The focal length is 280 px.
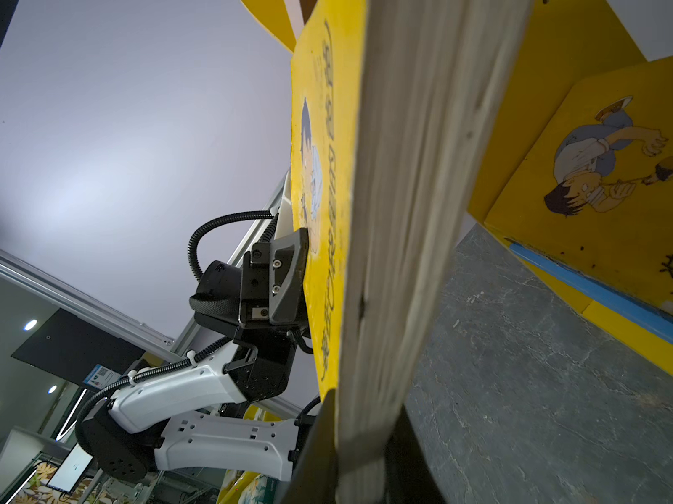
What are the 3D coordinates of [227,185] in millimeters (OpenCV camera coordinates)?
(-235, -137, 635)

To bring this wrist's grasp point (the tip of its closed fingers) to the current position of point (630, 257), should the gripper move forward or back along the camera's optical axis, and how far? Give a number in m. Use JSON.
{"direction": "forward", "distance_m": 0.050}

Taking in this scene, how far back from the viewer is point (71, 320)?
0.823m

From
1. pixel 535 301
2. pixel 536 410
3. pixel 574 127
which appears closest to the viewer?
pixel 574 127

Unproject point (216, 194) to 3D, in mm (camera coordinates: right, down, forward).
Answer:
(-259, -119, 642)

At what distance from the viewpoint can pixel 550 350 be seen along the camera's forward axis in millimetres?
336

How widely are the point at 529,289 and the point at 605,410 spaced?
17.4cm

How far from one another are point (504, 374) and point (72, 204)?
0.877 m

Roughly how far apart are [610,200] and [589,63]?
0.510 ft

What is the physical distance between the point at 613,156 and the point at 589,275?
0.083 meters

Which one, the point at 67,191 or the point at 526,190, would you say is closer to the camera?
the point at 526,190

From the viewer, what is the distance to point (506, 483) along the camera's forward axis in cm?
30.7

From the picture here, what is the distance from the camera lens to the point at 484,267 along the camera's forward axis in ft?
1.696

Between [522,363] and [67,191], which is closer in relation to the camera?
[522,363]

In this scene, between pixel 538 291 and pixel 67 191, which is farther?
pixel 67 191

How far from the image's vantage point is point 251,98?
581 millimetres

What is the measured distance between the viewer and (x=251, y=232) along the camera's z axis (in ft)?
2.136

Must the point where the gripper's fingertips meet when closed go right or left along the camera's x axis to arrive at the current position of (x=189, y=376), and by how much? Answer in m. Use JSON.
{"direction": "left", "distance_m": 0.186}

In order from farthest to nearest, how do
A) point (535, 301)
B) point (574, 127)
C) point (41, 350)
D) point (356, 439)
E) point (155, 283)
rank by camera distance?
point (41, 350) → point (155, 283) → point (535, 301) → point (574, 127) → point (356, 439)

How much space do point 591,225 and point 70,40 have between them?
2.759ft

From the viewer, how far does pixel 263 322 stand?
256mm

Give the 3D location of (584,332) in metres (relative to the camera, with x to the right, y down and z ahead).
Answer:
(0.293, 0.089, 0.313)

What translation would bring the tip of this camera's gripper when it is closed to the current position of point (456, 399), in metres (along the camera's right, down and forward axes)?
(0.177, 0.162, 0.328)

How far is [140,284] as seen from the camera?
27.99 inches

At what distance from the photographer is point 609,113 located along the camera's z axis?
0.631 feet

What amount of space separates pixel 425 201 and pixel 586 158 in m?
0.232

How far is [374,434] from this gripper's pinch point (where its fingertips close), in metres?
0.027
